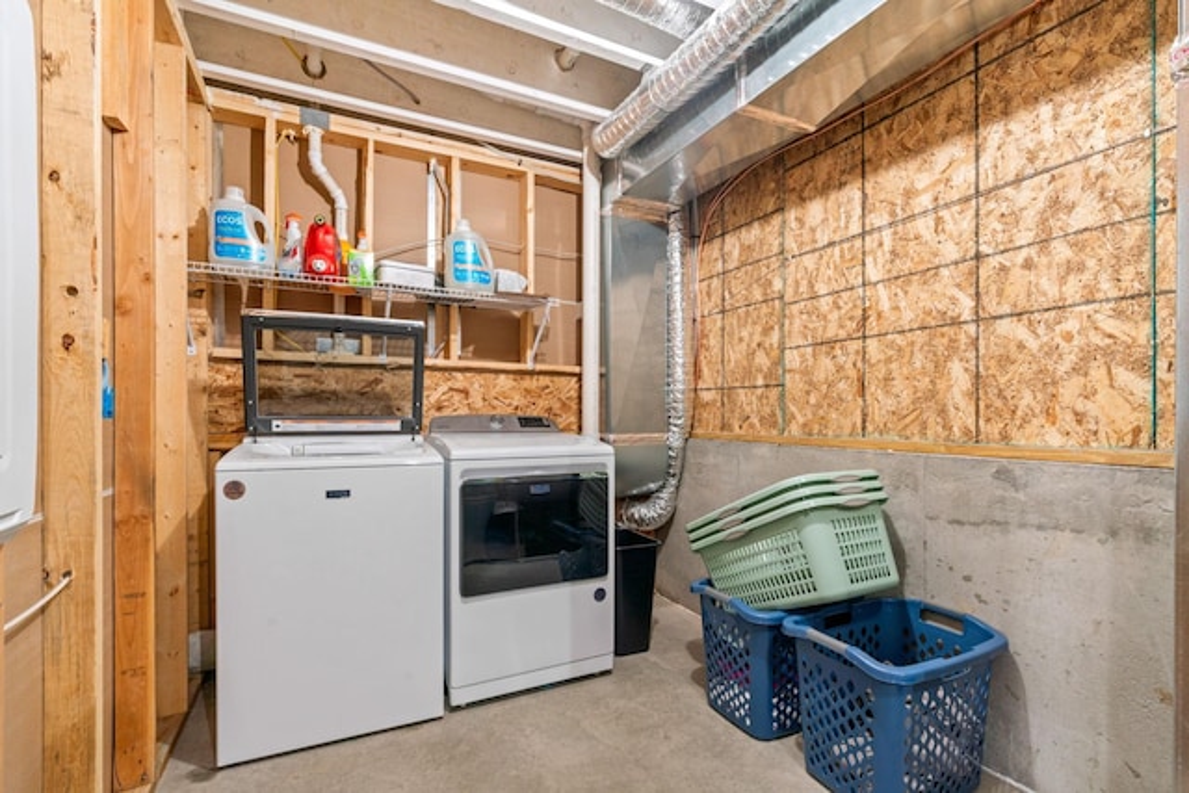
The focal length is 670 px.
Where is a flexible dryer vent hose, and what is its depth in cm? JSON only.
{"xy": [675, 392], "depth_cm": 327.9}
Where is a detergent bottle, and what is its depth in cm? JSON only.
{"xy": [240, 233], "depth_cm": 252.0}
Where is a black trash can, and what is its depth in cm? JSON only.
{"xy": [634, 591], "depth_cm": 276.6}
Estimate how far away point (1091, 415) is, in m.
1.821
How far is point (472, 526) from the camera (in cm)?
233.5
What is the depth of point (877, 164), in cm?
239.5
